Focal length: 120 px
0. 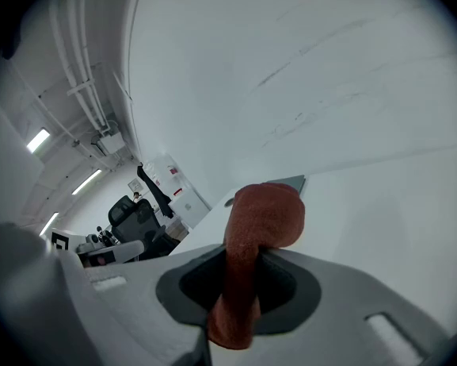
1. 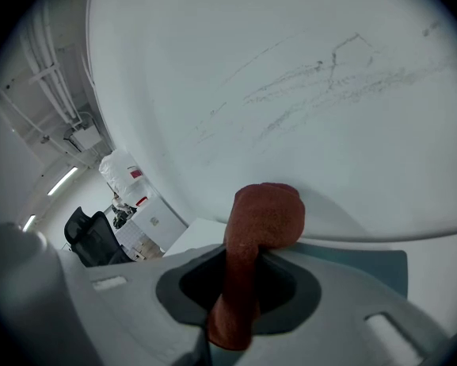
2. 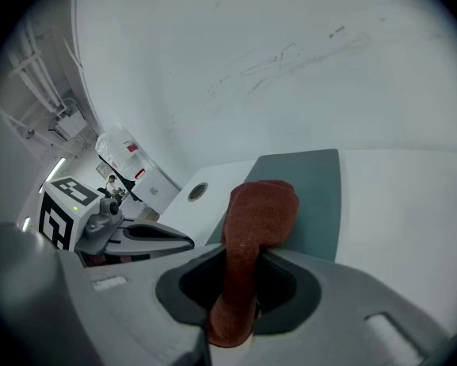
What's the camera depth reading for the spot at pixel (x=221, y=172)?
around 33.2 centimetres
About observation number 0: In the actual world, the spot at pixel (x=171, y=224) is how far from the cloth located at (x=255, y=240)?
around 288.5 centimetres
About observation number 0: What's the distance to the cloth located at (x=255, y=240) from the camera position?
around 9.0 centimetres
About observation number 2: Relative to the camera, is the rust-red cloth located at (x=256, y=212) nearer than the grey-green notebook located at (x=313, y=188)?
yep
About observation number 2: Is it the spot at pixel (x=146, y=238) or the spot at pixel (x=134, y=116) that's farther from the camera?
the spot at pixel (x=134, y=116)
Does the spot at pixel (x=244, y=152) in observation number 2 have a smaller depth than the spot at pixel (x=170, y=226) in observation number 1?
yep
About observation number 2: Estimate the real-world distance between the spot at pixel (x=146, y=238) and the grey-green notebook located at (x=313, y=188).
around 22.0 centimetres
